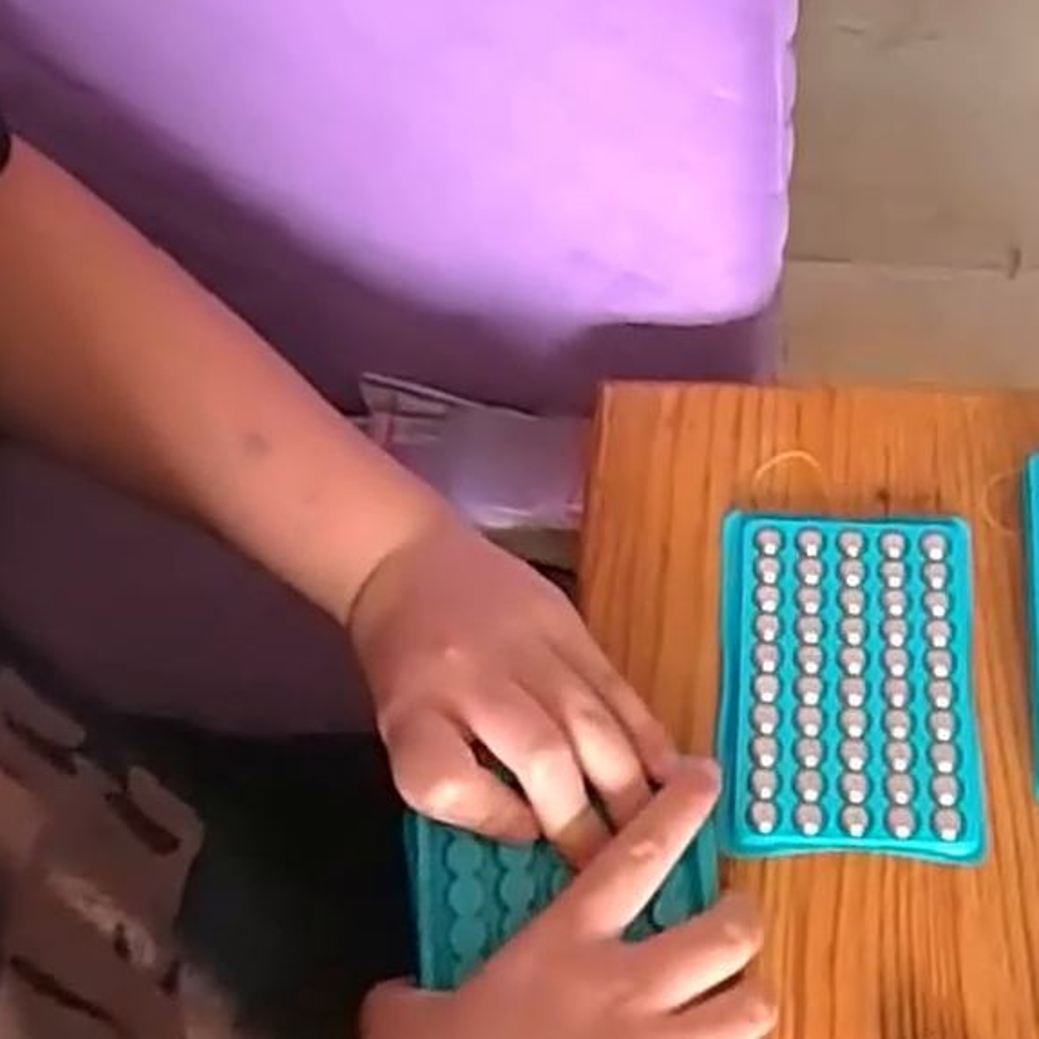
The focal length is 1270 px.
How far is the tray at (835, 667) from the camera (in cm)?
46.4
